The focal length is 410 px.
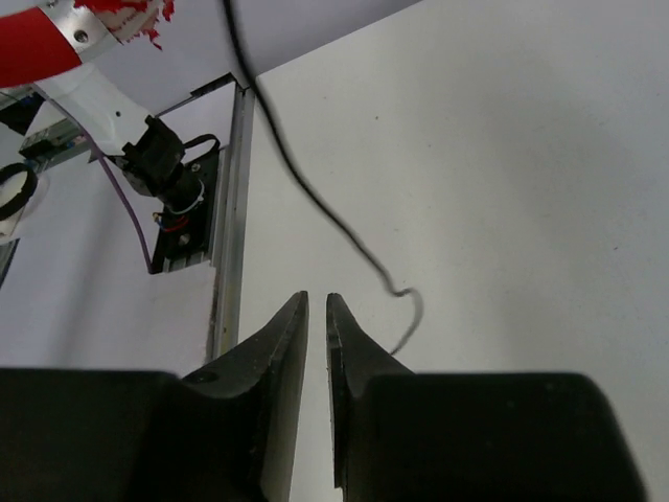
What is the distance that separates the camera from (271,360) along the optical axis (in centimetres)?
8.6

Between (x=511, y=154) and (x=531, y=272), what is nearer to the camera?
(x=531, y=272)

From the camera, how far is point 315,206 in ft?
1.747

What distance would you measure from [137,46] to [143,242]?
1.273ft

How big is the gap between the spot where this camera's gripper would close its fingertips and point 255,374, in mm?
73

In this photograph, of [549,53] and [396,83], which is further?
[396,83]

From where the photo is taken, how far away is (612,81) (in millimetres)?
450

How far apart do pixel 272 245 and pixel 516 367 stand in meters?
0.317

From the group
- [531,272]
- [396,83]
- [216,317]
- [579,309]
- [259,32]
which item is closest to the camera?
[579,309]

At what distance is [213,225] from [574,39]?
529 millimetres

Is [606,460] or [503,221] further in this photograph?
[503,221]

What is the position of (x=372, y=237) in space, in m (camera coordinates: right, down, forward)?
(0.043, -0.022, 0.469)

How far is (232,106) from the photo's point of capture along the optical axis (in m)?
0.744

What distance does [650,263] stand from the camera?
1.118 feet

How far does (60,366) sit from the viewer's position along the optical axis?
569 millimetres

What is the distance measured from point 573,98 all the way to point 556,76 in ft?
0.147

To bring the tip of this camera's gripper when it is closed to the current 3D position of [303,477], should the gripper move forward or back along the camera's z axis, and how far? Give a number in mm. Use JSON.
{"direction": "forward", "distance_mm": 213}

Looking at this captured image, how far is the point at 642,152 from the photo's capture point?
39.3cm

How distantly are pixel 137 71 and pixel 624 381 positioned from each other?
88.9 centimetres

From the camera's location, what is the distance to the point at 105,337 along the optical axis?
564 millimetres

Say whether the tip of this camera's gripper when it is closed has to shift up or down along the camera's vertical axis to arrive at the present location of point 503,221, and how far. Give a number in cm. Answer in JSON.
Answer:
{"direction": "up", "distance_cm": 5.3}

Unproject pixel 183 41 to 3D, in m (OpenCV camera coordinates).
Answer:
(-0.278, -0.396, 0.744)

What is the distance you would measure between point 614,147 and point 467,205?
152 millimetres

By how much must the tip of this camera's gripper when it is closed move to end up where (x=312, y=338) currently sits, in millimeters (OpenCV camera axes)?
(-18, 69, 284)

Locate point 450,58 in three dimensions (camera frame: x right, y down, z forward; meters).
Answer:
(0.164, -0.284, 0.580)

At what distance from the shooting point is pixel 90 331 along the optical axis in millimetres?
584

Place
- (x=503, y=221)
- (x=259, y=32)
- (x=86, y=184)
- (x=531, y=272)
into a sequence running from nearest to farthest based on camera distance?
(x=531, y=272)
(x=503, y=221)
(x=259, y=32)
(x=86, y=184)
